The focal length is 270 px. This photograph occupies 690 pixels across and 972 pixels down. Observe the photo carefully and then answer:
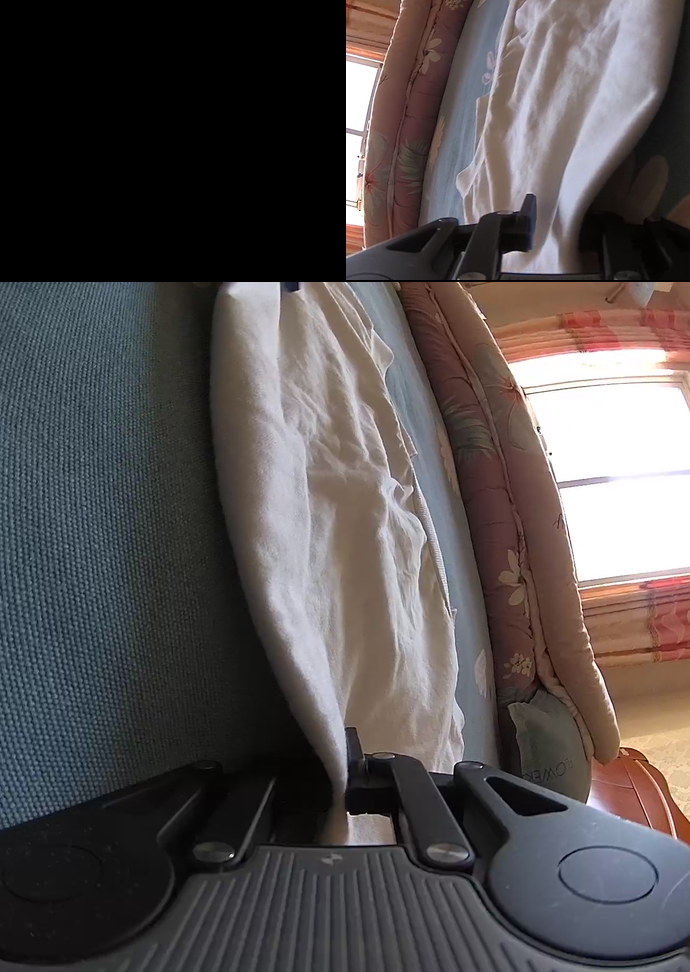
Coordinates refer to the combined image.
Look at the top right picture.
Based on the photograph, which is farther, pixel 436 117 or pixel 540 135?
pixel 436 117

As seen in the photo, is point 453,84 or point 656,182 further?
point 453,84

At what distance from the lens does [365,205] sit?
77.5 centimetres

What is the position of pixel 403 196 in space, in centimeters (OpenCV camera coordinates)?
(-37.3, 17.9, 78.8)

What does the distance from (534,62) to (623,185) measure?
131 mm

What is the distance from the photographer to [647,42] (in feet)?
0.340

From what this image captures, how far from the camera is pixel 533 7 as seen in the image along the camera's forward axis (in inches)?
8.97

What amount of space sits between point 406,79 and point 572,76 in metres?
0.744

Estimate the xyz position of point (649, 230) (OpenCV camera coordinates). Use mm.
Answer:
(45, 32, 80)

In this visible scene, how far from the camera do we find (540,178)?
17.3 centimetres

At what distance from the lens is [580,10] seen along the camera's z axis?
0.165 metres

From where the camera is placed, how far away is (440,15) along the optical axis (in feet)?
2.504

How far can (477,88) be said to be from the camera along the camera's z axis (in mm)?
404

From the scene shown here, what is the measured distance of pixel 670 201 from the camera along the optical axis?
9.1 centimetres

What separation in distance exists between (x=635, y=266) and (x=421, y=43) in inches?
34.41

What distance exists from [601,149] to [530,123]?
91mm

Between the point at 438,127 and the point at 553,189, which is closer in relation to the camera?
the point at 553,189
